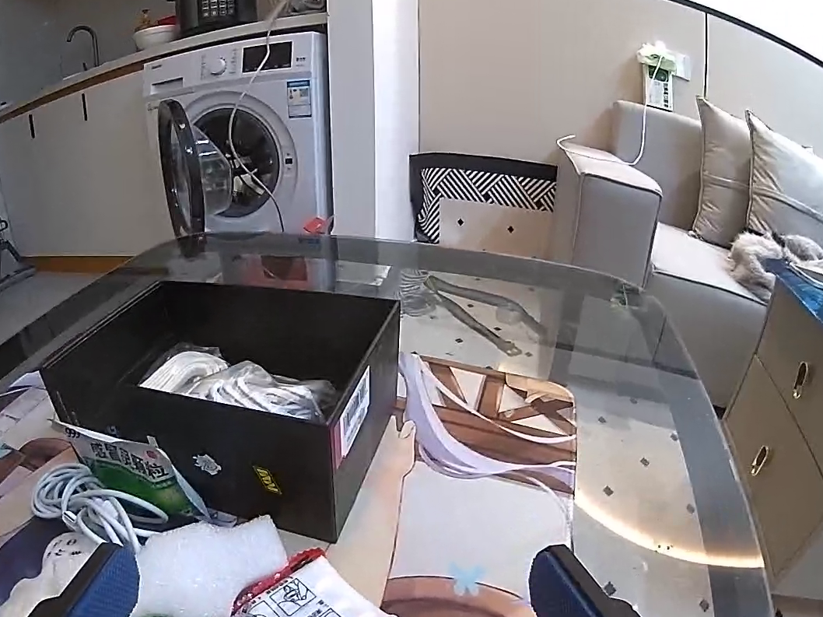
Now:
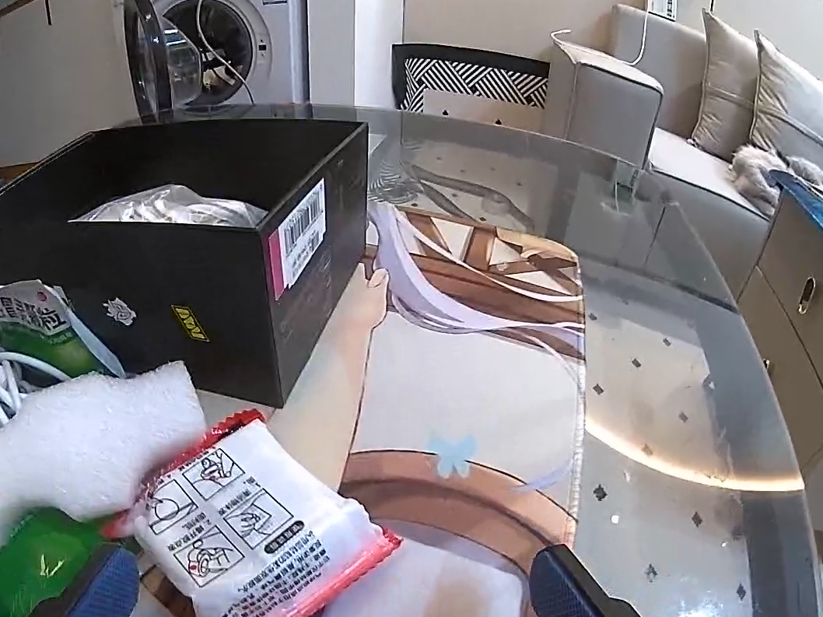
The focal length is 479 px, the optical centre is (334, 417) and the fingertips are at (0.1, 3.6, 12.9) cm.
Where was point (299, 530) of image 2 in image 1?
out of view
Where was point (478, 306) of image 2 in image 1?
[488, 452]
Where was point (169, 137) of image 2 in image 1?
[232, 299]
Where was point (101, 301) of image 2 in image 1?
[191, 454]
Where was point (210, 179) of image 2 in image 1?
[265, 338]
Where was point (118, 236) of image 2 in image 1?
[211, 412]
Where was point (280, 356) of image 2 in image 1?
[338, 510]
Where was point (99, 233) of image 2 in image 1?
[195, 406]
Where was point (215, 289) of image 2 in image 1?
[289, 459]
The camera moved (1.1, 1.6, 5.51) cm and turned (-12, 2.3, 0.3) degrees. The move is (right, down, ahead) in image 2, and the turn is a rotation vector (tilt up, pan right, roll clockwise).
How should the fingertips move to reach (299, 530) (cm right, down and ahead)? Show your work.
Same point in image 1: out of view, so can't triangulate
Estimated depth ≈ 11.8 cm
Right of the camera = (x - centre x) × depth / focal length = (299 - 334) × 11.8 / 479 = -0.9 cm
Down from the camera = (y - centre y) × depth / focal length = (530 - 417) × 11.8 / 479 = 2.8 cm
Offset = (right, down, depth) - fingertips = (-0.9, 2.8, 11.8) - (0.1, 3.6, 12.9) = (-1.0, -0.8, -1.1) cm
Is that point where the fingertips would close? maybe
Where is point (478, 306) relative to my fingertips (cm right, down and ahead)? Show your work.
Same point in image 1: (488, 452)
Lens distortion: too large to triangulate
Estimated depth ≈ 21.6 cm
Right of the camera ≈ 6.8 cm
Down from the camera ≈ -5.3 cm
Offset = (right, down, depth) - fingertips = (6.8, -5.3, 21.6) - (0.1, 3.6, 12.9) = (6.7, -8.9, 8.7) cm
Is that point where the fingertips would close? no
